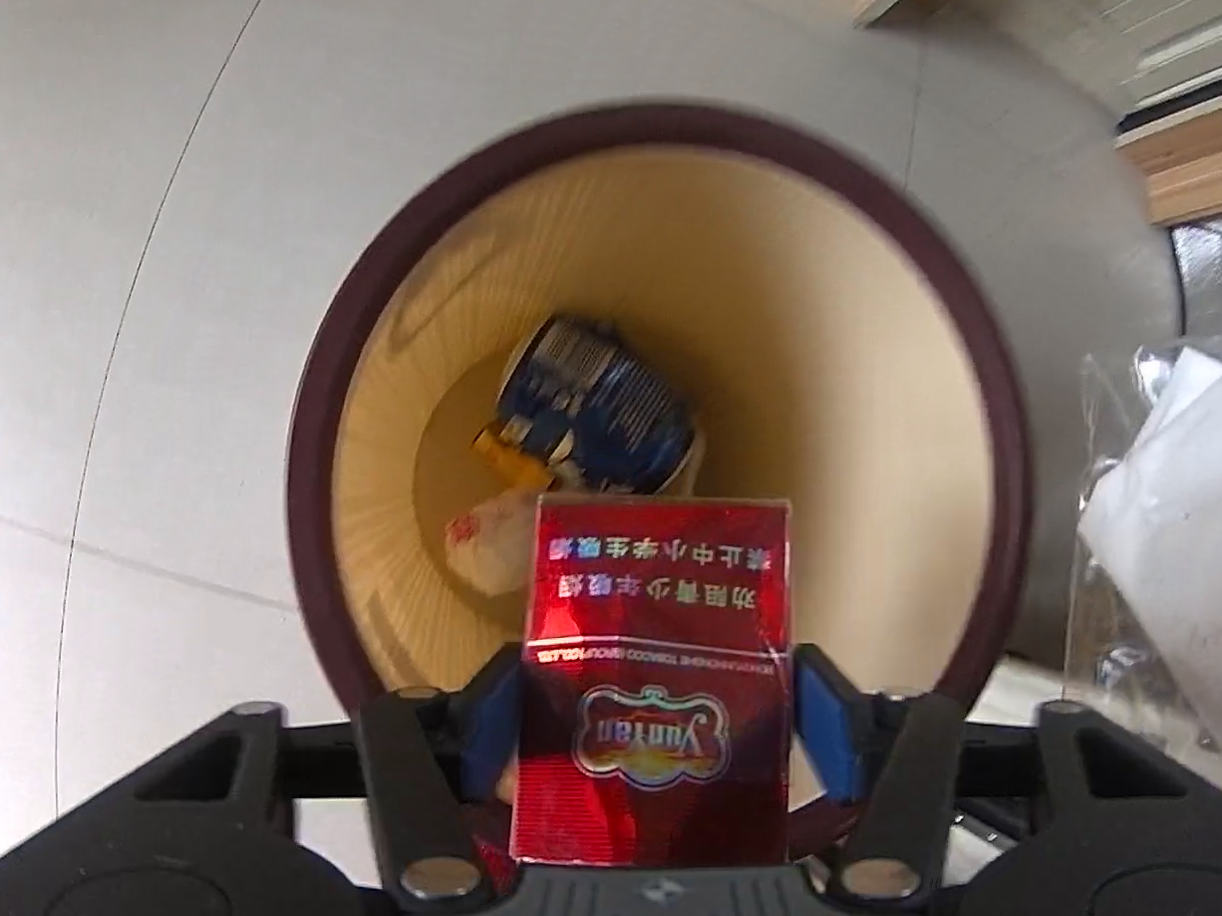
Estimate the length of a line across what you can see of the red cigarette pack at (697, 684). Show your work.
Actual span ~ 5.0 cm
Edge pixels: (523, 677), (792, 688)
Span in pixels = sqrt((792 - 523)**2 + (688 - 677)**2) = 269 px
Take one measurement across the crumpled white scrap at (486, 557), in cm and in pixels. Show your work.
Actual span ~ 5.4 cm
Edge pixels: (482, 594), (494, 496)
Span in pixels = sqrt((494 - 482)**2 + (594 - 496)**2) = 99 px
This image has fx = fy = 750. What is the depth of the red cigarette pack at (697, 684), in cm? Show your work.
Distance from the camera = focal length * actual span / span in pixels = 750 * 5.0 / 269 = 13.9 cm
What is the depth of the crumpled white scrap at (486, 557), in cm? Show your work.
Distance from the camera = focal length * actual span / span in pixels = 750 * 5.4 / 99 = 40.9 cm
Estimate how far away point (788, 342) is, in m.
0.34
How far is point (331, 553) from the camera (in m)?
0.19
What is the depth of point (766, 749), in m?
0.13
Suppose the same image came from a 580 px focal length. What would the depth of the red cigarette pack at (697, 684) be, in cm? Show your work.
Distance from the camera = focal length * actual span / span in pixels = 580 * 5.0 / 269 = 10.8 cm
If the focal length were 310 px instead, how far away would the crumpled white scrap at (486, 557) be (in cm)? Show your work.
Distance from the camera = focal length * actual span / span in pixels = 310 * 5.4 / 99 = 16.9 cm
